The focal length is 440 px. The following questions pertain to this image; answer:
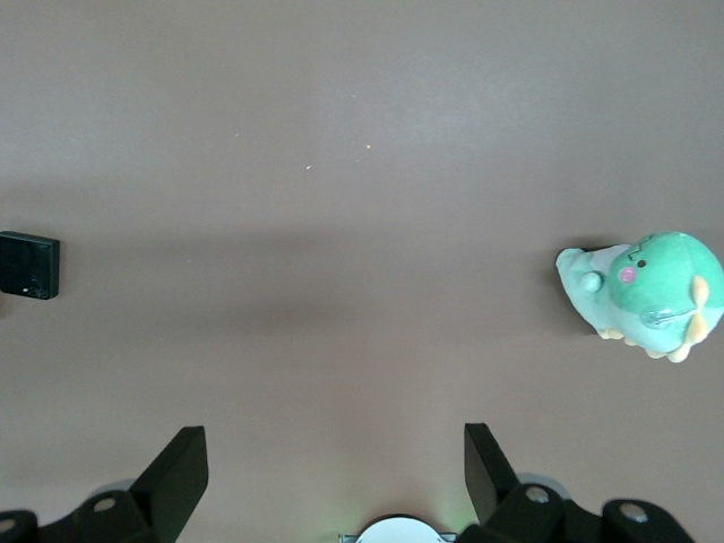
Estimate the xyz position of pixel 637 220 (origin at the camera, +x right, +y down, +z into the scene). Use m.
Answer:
(0.360, -0.070, 0.573)

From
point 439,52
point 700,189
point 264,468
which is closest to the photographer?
point 439,52

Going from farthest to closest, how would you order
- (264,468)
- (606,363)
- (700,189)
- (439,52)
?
(264,468) → (606,363) → (700,189) → (439,52)

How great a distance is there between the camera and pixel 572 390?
2.074ft

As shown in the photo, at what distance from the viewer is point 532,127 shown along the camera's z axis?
1.796 ft

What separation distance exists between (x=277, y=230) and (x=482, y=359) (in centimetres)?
33.7

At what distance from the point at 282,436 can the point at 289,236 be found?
302mm

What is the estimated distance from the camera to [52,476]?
26.56 inches

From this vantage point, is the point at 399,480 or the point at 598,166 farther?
the point at 399,480

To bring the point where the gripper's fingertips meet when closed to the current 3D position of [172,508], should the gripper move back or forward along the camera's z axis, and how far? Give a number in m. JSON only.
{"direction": "back", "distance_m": 0.041}

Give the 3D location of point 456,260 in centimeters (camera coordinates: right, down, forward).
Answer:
(12.3, -1.7, 58.8)

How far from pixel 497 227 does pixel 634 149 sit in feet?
0.643

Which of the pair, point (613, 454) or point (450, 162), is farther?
point (613, 454)

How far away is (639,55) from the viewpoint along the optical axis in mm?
526

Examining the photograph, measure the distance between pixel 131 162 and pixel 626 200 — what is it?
644 millimetres

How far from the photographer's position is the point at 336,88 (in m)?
0.539

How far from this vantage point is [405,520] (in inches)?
26.46

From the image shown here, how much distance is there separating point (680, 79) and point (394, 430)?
0.595m

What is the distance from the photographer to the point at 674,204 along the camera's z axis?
567 mm

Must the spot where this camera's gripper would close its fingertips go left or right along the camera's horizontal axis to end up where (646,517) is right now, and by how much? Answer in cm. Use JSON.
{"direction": "right", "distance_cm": 7.1}

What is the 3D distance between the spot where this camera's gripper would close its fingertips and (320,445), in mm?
535

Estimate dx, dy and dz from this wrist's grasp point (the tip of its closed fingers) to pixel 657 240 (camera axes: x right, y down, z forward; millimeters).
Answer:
(305, -93, 272)

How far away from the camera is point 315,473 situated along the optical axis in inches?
26.32

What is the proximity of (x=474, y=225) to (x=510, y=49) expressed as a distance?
8.55 inches

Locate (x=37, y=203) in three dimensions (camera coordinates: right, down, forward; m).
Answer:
(-0.433, -0.093, 0.574)

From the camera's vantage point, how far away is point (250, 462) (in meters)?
0.665
